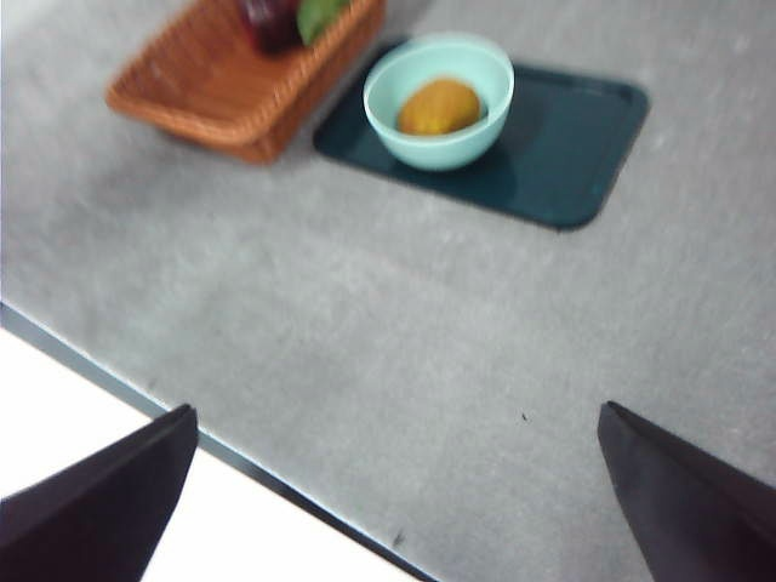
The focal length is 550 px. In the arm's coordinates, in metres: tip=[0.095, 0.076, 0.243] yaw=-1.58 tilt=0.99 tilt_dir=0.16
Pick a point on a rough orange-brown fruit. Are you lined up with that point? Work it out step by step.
Rough orange-brown fruit: pixel (439, 107)
Where the gripper would land if lowered vertically: (492, 566)
Offset right in the picture ~ -0.009 m
Offset up in the picture ~ 0.323 m
Picture right, in the arm's axes = (cos(yaw), sin(yaw)) = (cos(-1.58), sin(-1.58)) = (-0.009, -1.000)
Picture up, in the arm's axes = (-sin(yaw), cos(yaw)) = (1.000, -0.009)
Move = offset right * picture right + offset up * picture up = -0.009 * (-0.009, -1.000) + 0.323 * (1.000, -0.009) = (0.323, 0.006) m
New position = tip + move = (0.095, 0.076) + (0.323, 0.006) = (0.418, 0.082) m
Distance to move = sqrt(0.323**2 + 0.006**2) = 0.323 m
Lined up (within 0.02 m)? 0.323 >= 0.02, so no
